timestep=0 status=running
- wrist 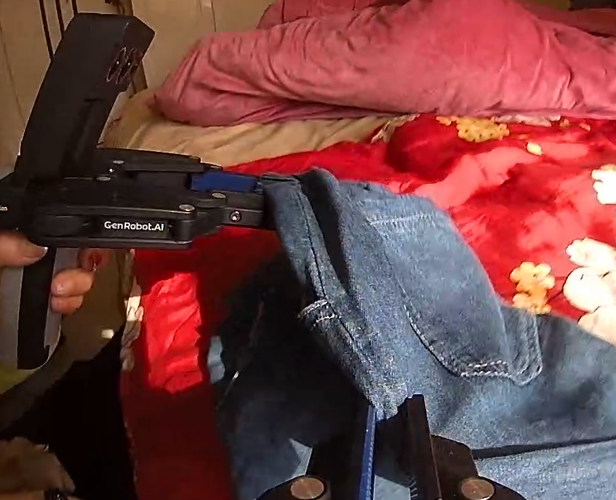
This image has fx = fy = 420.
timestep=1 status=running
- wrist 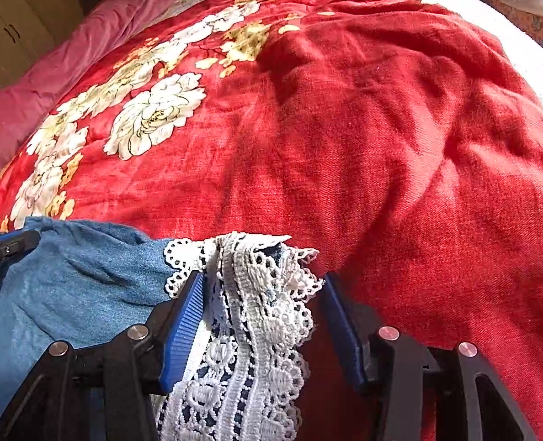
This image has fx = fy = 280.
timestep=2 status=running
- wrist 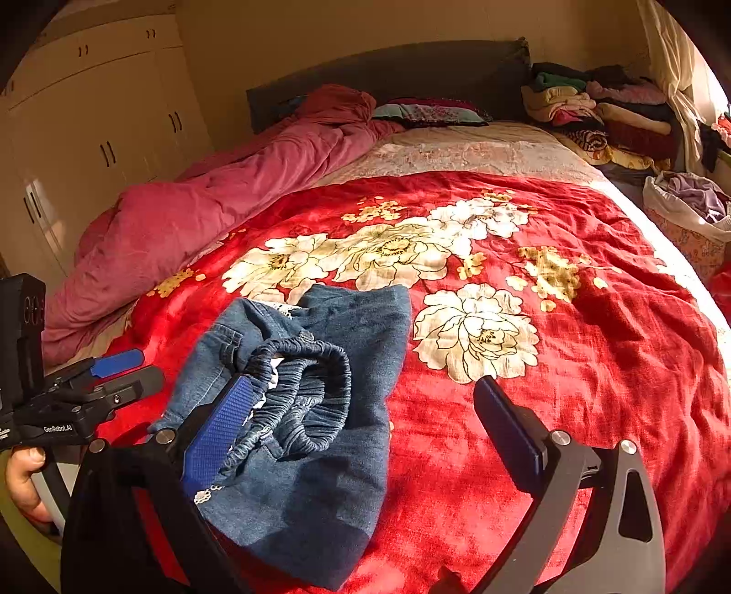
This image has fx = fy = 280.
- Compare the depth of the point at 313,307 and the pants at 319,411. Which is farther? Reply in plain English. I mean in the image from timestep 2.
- In terms of distance to the camera, between the point at 313,307 and the pants at 319,411 the larger belongs to the point at 313,307.
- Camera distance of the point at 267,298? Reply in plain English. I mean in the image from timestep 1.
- The point at 267,298 has a depth from the camera of 4.0in.
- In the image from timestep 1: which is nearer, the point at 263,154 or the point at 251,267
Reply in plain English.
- Between the point at 263,154 and the point at 251,267, the one that comes first in depth is the point at 251,267.
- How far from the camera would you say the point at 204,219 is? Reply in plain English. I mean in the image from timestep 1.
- The z-distance from the camera to the point at 204,219 is 5.5in.
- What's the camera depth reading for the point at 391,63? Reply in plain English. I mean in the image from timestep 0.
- The range from the camera to the point at 391,63 is 18.9in.
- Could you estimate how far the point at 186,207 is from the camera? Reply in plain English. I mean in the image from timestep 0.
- Judging by eye, the point at 186,207 is 6.8in from the camera.
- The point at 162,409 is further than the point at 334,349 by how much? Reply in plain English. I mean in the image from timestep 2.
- The depth of the point at 162,409 exceeds that of the point at 334,349 by 1.2in.
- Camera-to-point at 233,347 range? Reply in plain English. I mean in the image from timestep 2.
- The point at 233,347 is at a depth of 8.1in.
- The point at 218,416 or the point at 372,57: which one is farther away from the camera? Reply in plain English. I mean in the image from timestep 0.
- Checking the point at 218,416 against the point at 372,57, the farther from the camera turns out to be the point at 372,57.
